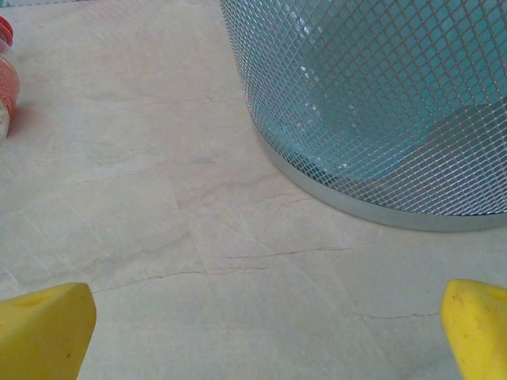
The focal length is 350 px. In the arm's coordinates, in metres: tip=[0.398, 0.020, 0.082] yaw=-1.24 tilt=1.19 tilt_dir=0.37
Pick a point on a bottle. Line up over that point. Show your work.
Bottle: pixel (1, 79)
Where the gripper would land: (282, 363)
Offset right in the picture: about -0.191 m
Offset up in the picture: about 0.177 m
Picture right, in the arm's axes = (cos(yaw), sin(yaw)) = (cos(-1.24), sin(-1.24)) = (0.325, -0.946)
Picture up, in the arm's axes = (-sin(yaw), cos(yaw)) = (0.946, 0.325)
Move = offset right * picture right + offset up * picture up = -0.191 * (0.325, -0.946) + 0.177 * (0.946, 0.325) = (0.105, 0.238) m
New position = tip + move = (0.398, 0.020) + (0.105, 0.238) = (0.503, 0.258) m
Length of the move = sqrt(0.105^2 + 0.238^2) = 0.260 m
Lined up to begin with (within 0.02 m)? 0.260 >= 0.02, so no
